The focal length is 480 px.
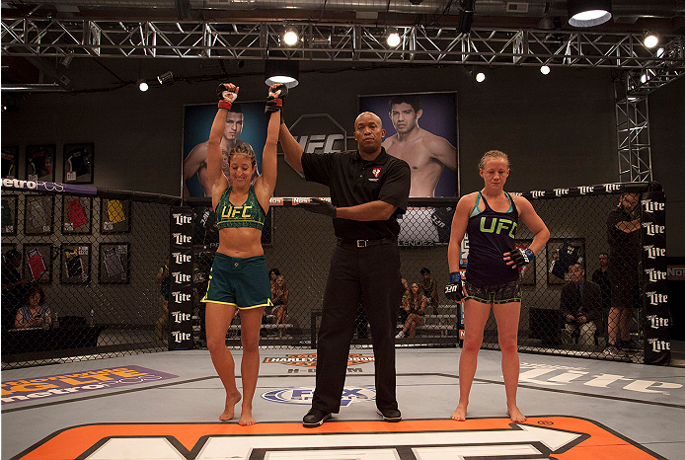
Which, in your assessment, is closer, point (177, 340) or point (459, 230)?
point (459, 230)

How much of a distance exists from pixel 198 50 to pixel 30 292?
5586mm

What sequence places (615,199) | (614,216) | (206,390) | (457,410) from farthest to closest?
(615,199)
(614,216)
(206,390)
(457,410)

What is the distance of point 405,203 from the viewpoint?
267 centimetres

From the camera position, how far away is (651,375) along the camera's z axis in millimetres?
3898

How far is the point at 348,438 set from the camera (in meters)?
2.31

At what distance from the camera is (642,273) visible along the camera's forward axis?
14.9 feet

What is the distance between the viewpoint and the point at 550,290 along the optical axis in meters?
8.61

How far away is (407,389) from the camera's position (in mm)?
3400

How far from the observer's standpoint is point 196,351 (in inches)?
203

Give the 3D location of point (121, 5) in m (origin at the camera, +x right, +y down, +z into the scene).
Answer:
(-3.08, -3.13, 6.66)

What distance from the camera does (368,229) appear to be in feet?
8.80

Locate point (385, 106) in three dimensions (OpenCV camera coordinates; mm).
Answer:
(837, -2414, 9312)

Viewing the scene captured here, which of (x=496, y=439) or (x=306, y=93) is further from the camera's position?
(x=306, y=93)

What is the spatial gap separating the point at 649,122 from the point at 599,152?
37.0 inches

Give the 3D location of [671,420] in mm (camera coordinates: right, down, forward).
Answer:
(1816, 1048, 2637)

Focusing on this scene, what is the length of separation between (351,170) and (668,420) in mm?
2240

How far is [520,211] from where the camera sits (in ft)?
9.34

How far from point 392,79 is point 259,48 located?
3240 mm

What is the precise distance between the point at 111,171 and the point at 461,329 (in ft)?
26.5

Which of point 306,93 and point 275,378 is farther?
point 306,93

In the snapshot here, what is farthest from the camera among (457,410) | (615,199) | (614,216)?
(615,199)

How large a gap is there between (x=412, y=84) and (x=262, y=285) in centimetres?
773
